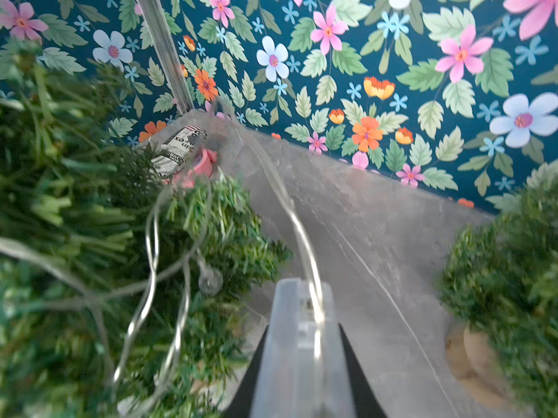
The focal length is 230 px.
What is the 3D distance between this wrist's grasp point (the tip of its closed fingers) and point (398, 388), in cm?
31.0

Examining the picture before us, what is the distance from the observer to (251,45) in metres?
0.539

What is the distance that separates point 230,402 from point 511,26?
1.612 feet

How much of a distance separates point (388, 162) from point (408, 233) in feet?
0.550

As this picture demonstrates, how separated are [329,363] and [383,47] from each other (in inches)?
18.78

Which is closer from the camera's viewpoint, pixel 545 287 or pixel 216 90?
pixel 545 287

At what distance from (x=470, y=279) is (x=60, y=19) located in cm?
80.8

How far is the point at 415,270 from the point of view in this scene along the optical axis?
39.8cm

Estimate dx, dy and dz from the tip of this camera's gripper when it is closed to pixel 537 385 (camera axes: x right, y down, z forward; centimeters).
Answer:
(17.0, 6.6, 5.4)

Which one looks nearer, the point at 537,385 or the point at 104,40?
the point at 537,385

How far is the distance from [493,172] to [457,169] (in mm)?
58

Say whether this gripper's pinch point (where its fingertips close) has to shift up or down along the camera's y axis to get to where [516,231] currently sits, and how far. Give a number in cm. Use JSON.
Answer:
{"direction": "up", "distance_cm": 2.8}

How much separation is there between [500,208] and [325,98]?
42.2 cm

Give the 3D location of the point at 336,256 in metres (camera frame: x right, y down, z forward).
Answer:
(0.108, 0.081, 0.425)

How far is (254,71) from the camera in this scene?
579 mm

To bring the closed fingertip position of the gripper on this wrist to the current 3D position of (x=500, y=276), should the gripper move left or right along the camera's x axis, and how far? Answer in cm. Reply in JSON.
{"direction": "right", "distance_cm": 17.9}

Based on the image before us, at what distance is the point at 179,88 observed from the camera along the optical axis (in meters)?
0.752

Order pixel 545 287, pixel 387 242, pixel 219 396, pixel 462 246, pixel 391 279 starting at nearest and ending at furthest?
pixel 219 396 → pixel 545 287 → pixel 462 246 → pixel 391 279 → pixel 387 242

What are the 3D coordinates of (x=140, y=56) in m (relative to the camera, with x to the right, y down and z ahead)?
(-0.366, -0.380, 0.646)

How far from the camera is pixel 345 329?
35.2cm

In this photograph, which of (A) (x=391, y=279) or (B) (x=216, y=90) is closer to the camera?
(A) (x=391, y=279)

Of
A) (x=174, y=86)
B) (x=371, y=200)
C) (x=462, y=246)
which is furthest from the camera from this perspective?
(x=174, y=86)

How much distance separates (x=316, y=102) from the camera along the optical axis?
1.752 ft

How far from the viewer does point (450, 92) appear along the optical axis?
37.5 cm

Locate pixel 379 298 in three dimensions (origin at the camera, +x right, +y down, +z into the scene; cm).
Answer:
(16.6, 13.7, 37.4)

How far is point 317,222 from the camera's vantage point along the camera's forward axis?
47.5 centimetres

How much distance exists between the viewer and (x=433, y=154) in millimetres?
455
